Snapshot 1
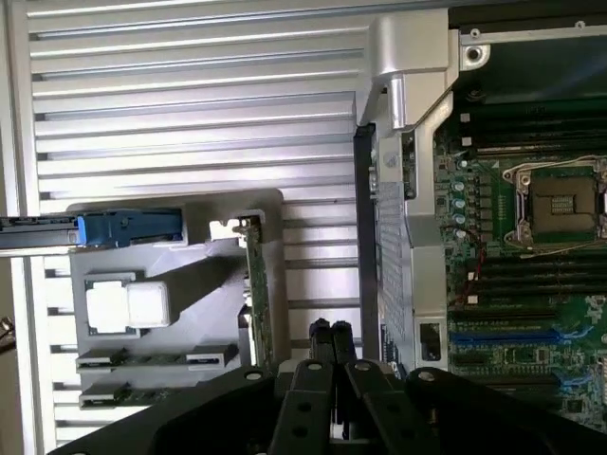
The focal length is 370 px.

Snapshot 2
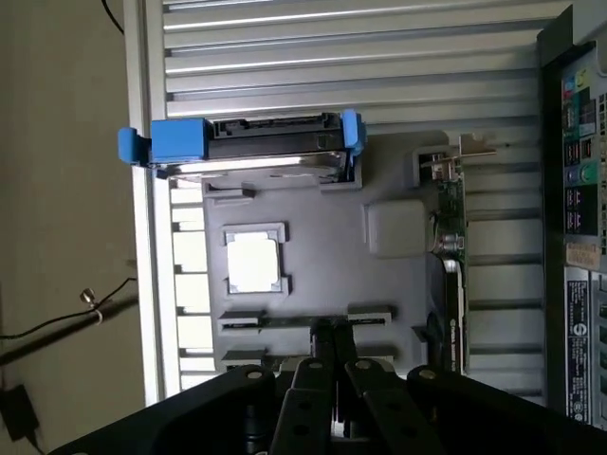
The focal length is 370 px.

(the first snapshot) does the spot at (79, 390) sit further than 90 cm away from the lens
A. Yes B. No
B
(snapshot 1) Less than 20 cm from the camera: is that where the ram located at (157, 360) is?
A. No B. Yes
A
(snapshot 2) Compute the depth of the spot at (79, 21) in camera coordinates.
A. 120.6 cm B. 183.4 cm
A
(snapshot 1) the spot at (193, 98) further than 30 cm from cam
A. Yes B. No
A
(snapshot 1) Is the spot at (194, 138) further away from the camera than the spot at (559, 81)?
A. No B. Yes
B
